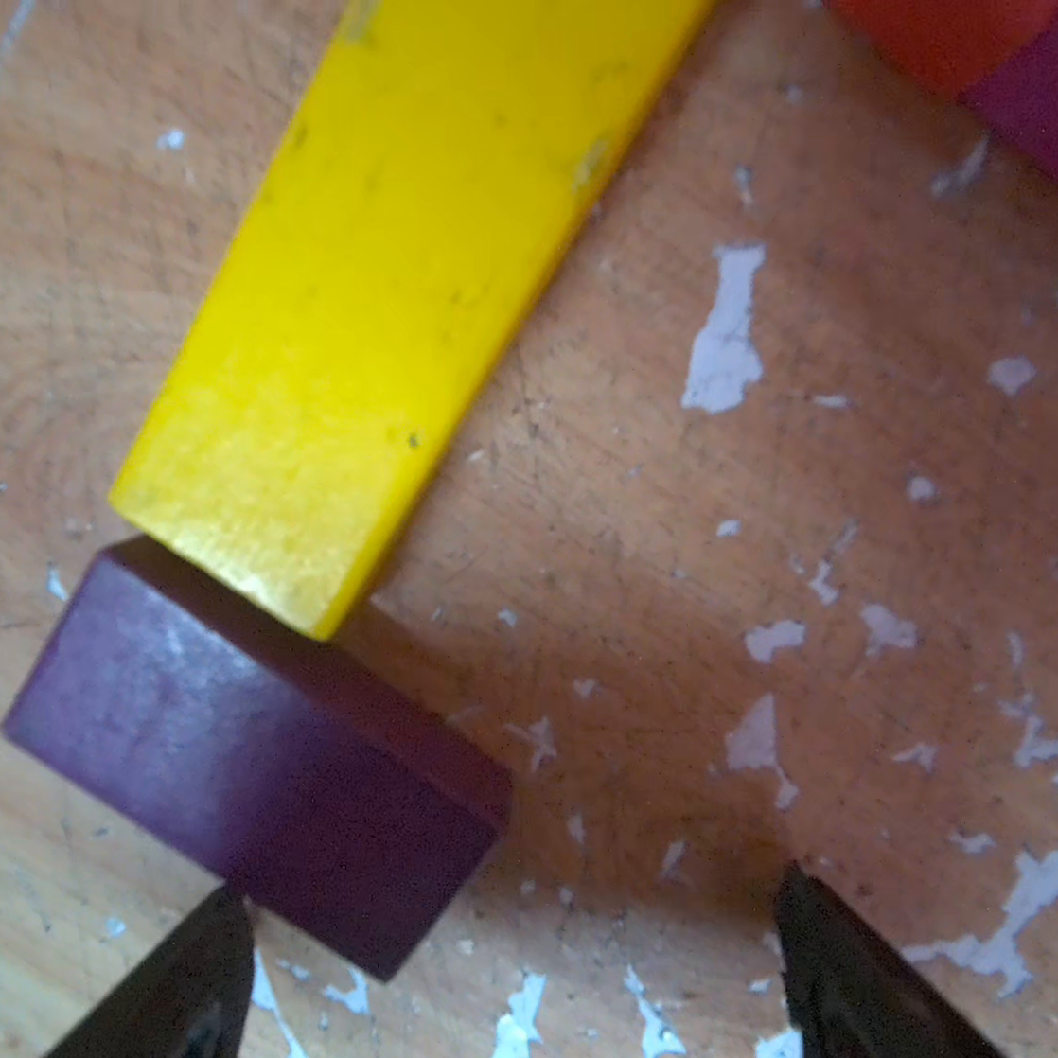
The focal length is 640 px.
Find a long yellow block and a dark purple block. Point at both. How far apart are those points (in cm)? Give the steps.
Long yellow block: pixel (469, 115), depth ≈ 6.7 cm
Dark purple block: pixel (210, 719), depth ≈ 8.0 cm
Difference across the image ≈ 7.0 cm
Depth difference = 8.0 − 6.7 = 1.3 cm
Distance = √(difference across the image² + depth difference²) = √(7.0² + 1.3²) = 7.1 cm
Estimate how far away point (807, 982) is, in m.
0.089
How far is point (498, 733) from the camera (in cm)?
9.5
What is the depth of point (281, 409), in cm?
7.2
